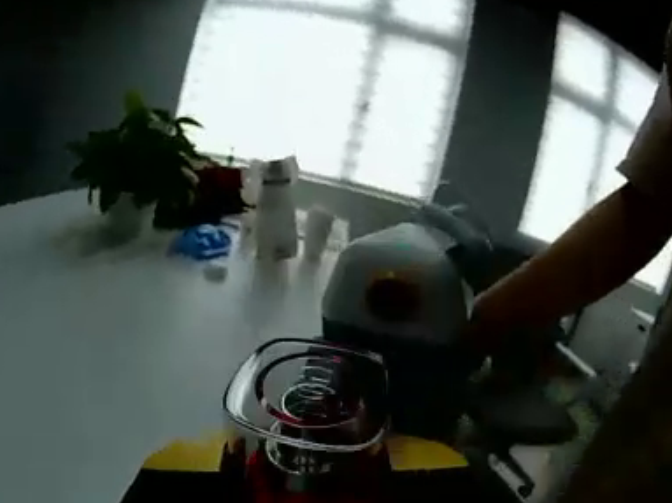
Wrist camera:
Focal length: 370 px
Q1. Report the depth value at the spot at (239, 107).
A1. Approximately 2168 mm.

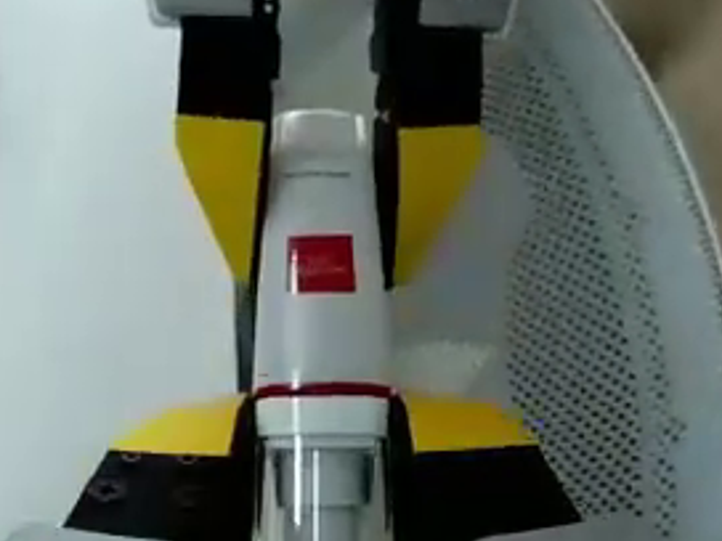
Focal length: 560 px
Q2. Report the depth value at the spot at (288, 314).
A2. Approximately 120 mm.

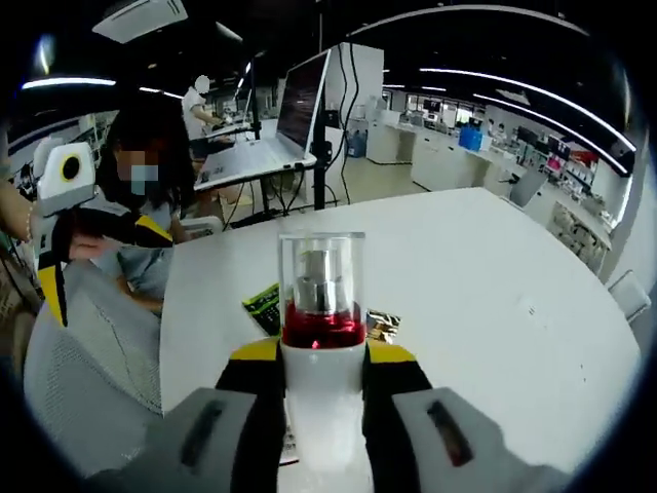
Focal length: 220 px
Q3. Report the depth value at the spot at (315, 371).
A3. Approximately 81 mm.

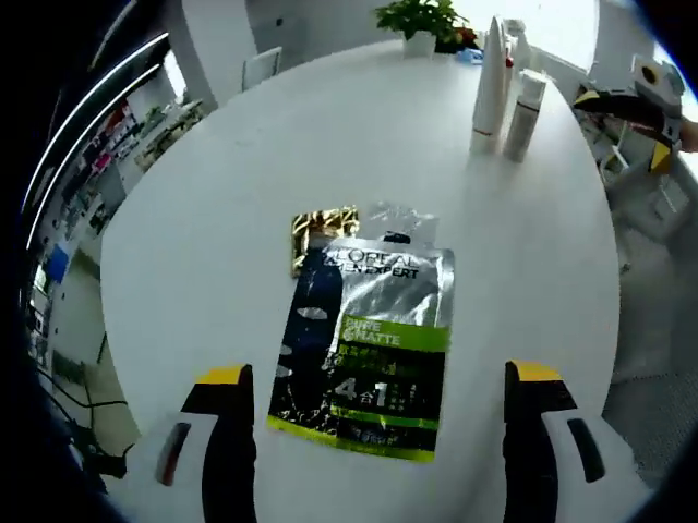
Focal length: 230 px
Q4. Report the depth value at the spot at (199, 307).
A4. Approximately 179 mm.

